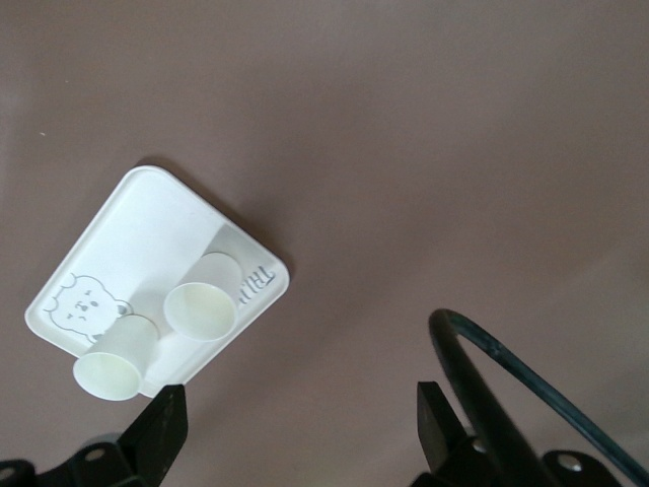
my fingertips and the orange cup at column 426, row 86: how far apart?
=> I don't see any orange cup in this image.
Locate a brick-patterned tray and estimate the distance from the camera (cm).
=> I can't answer that: there isn't a brick-patterned tray in the photo.
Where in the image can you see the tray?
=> column 142, row 232
